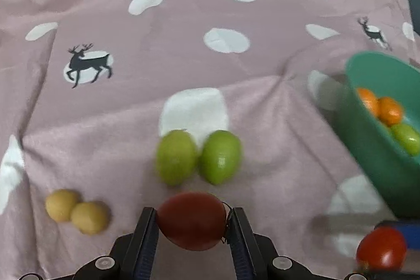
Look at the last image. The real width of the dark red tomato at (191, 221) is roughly 1.2 in.
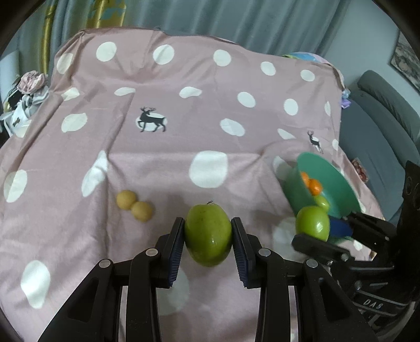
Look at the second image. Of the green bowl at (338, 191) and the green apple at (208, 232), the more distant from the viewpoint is the green bowl.
